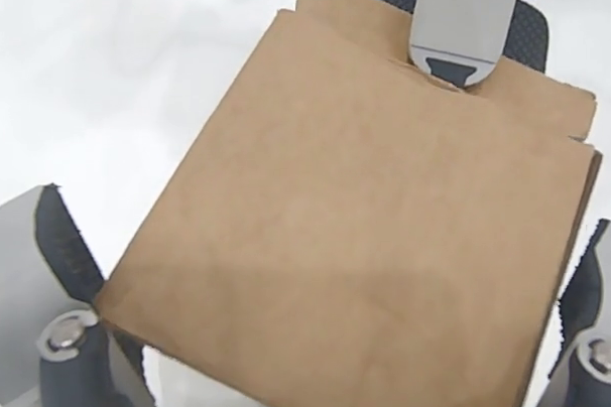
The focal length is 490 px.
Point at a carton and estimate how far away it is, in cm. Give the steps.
Pixel: (355, 224)
Edges: (196, 138), (550, 309)
Size in the image = sqrt((550 - 196)^2 + (309 - 138)^2) = 393 px
Actual size ≈ 8.6 cm
Distance from the camera = focal length * actual size / size in the image = 490 * 8.6 / 393 = 10.7 cm
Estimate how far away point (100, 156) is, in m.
0.19
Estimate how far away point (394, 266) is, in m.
0.10
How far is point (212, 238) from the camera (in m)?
0.10
